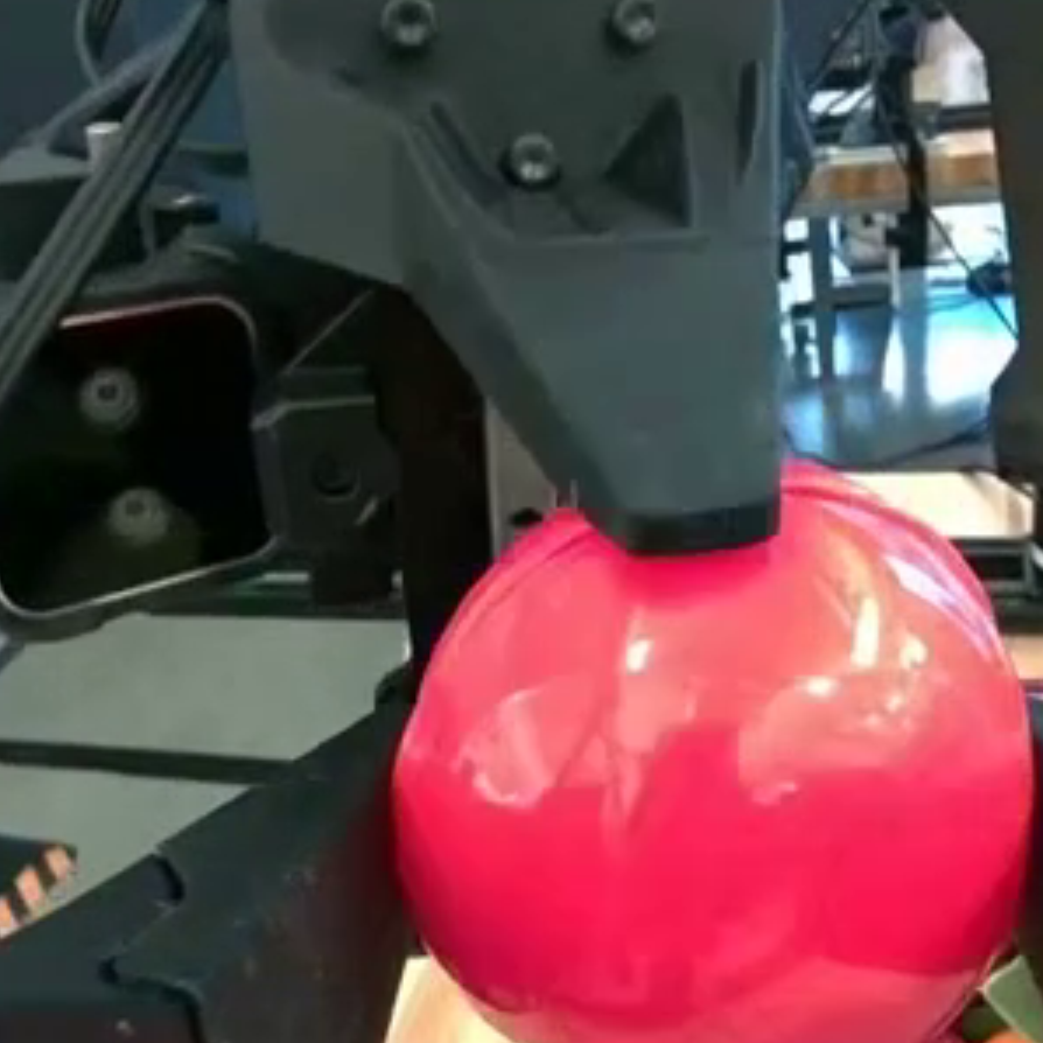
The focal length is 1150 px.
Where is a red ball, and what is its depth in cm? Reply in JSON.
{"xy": [715, 764], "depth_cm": 8.1}
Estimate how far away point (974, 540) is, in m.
0.699
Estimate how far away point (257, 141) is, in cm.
11.7
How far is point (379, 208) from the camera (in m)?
0.116
